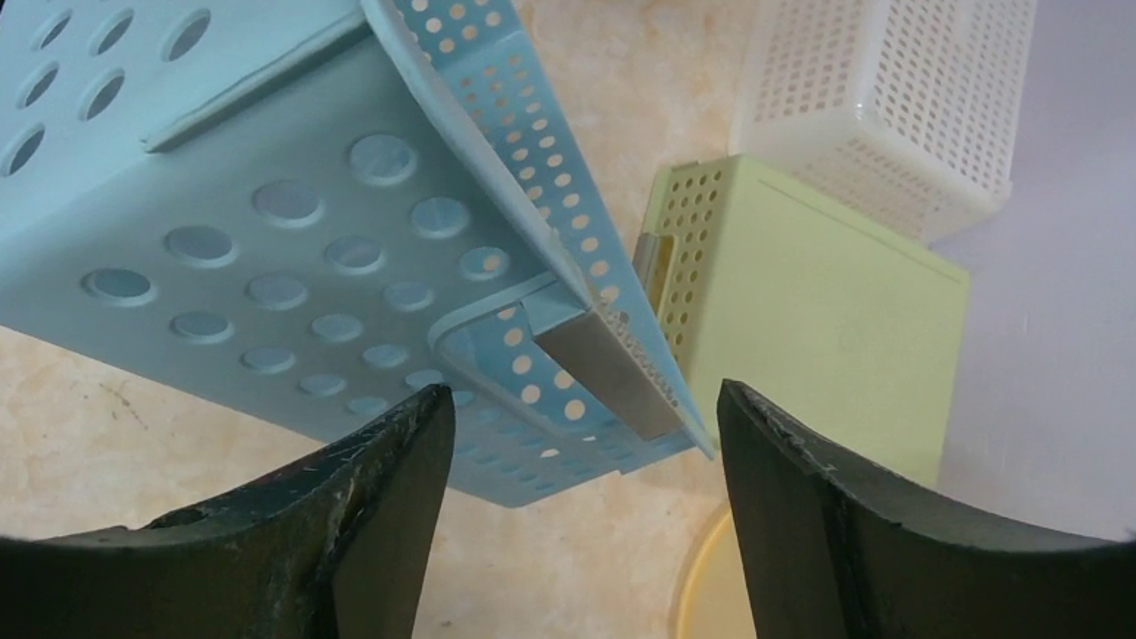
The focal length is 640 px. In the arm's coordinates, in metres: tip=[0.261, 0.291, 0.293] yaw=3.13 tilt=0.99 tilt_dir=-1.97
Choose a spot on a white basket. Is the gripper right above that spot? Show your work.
White basket: pixel (887, 52)
Going straight down, the gripper lands at: (584, 400)
Offset right in the image ≈ 0.344 m
Offset up in the image ≈ 0.222 m
Image right, in the arm's axes = (cos(yaw), sin(yaw)) = (cos(3.13), sin(3.13)) = (-1.000, 0.012)
Image up, in the arm's axes = (-sin(yaw), cos(yaw)) = (-0.012, -1.000)
Move = offset right * image right + offset up * image up = 0.344 * (-1.000, 0.012) + 0.222 * (-0.012, -1.000) = (-0.347, -0.218) m
New position = tip + move = (0.261, 0.291) + (-0.347, -0.218) = (-0.086, 0.073) m
Length of the move = sqrt((-0.347)^2 + (-0.218)^2) = 0.410 m
Lined up (within 0.02 m)? 0.410 >= 0.02, so no
